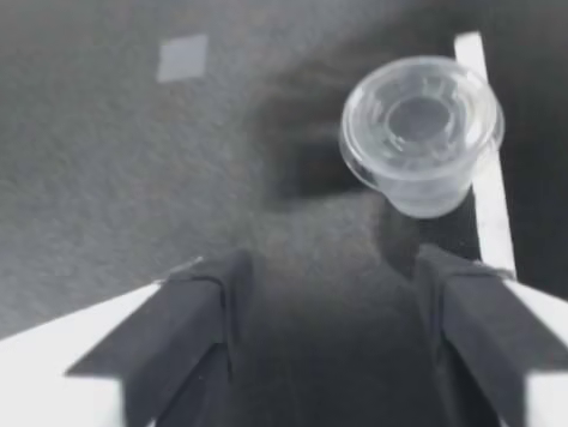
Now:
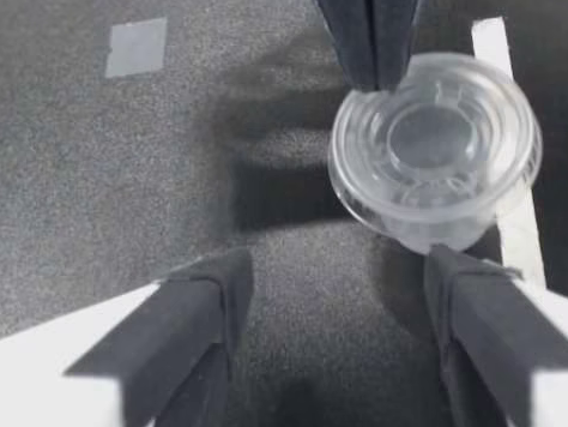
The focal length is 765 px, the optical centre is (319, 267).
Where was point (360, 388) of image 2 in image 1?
[366, 313]
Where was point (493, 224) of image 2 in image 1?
[472, 189]
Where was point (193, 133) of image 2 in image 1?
[230, 124]
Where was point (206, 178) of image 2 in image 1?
[241, 158]
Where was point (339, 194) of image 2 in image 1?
[349, 164]
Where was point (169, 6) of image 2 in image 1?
[210, 26]
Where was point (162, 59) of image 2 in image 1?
[204, 67]
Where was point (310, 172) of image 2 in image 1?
[326, 152]
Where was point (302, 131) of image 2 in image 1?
[320, 117]
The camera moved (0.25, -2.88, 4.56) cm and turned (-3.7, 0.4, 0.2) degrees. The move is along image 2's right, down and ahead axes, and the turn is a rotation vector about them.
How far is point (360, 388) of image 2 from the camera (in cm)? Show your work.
Match in image 1: (366, 313)
Lens distortion: small
With the camera's turn undone = (366, 313) rotated by (3.7, -0.4, -0.2) degrees = (361, 263)
Shift in y = 263 − 388 = -125 px
Pixels from centre = 263 − 267 = -4 px
Depth = (focal length × move down − pixels from centre × move ahead) ÷ shift = (765 × (-2.88) − (-4) × 4.56) ÷ (-125) = (-2203.2 − (-18.24)) ÷ (-125) = -2184.96 ÷ (-125) = 17.5 cm
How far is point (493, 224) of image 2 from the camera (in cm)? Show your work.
Match in image 1: (472, 189)
Lens distortion: small
With the camera's turn undone = (472, 189) rotated by (3.7, -0.4, -0.2) degrees = (467, 138)
Shift in y = 138 − 224 = -86 px
Pixels from centre = 138 − 267 = -129 px
Depth = (focal length × move down − pixels from centre × move ahead) ÷ shift = (765 × (-2.88) − (-129) × 4.56) ÷ (-86) = (-2203.2 − (-588.24)) ÷ (-86) = -1614.96 ÷ (-86) = 18.8 cm
